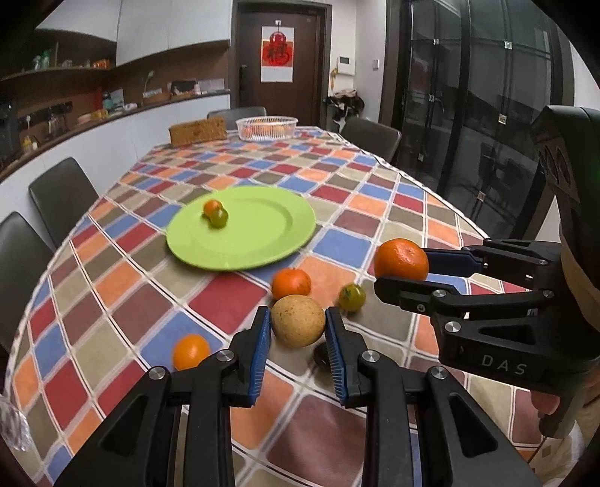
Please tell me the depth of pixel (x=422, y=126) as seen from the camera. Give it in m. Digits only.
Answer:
1.392
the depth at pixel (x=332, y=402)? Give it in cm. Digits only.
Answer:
15.6
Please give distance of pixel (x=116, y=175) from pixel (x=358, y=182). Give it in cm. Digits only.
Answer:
160.0
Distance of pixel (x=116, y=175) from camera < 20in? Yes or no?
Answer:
no
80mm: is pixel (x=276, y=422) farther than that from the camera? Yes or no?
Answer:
yes
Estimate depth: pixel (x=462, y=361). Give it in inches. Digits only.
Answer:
2.6
